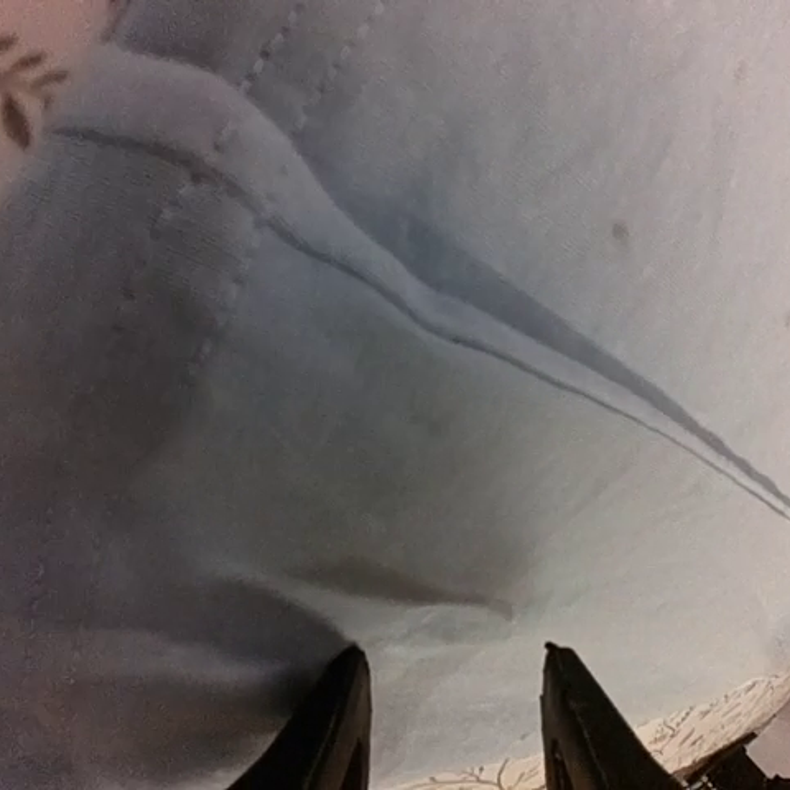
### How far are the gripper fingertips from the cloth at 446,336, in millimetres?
It's 63 millimetres.

